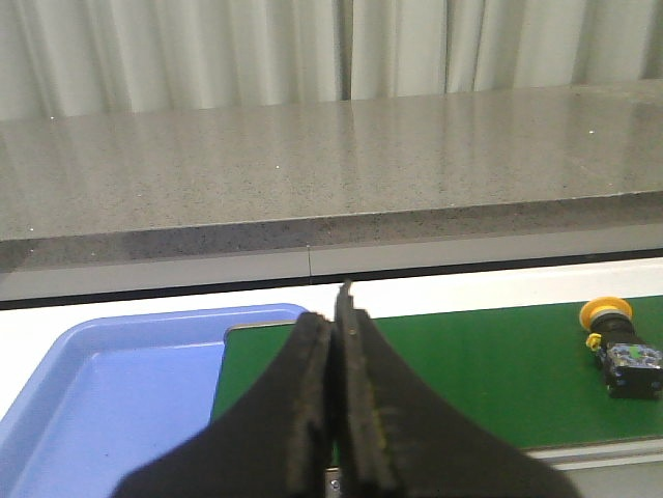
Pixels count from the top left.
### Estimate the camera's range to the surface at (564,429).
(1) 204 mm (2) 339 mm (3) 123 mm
2

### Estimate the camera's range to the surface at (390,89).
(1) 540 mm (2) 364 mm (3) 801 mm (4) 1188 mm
4

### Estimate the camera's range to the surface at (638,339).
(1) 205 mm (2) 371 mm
2

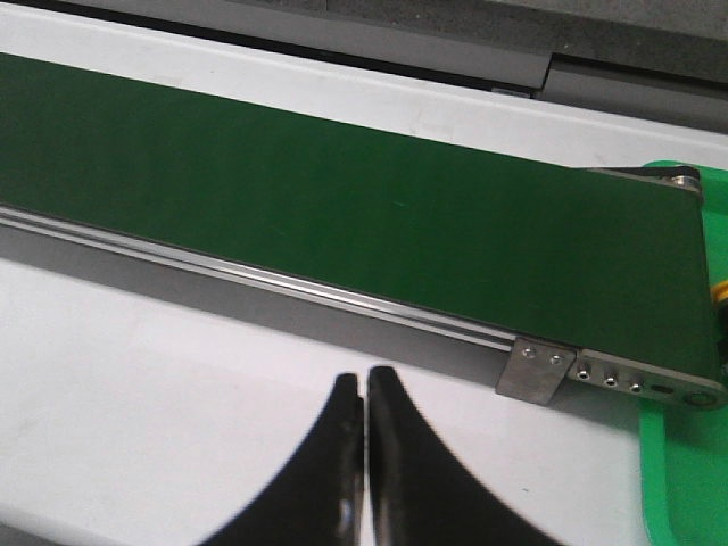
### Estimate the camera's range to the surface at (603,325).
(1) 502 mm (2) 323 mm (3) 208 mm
2

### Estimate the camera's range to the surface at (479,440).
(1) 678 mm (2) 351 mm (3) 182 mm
2

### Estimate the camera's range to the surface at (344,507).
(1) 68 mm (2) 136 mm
1

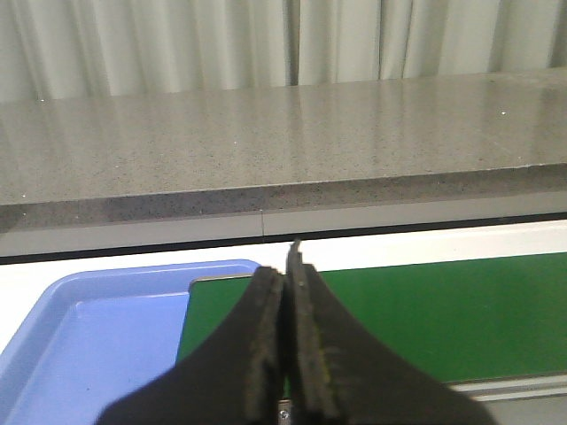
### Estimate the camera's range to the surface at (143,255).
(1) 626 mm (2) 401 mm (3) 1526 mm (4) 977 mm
1

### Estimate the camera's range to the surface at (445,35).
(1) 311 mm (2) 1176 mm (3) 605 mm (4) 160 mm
2

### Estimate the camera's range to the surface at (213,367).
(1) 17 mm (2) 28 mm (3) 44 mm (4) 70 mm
4

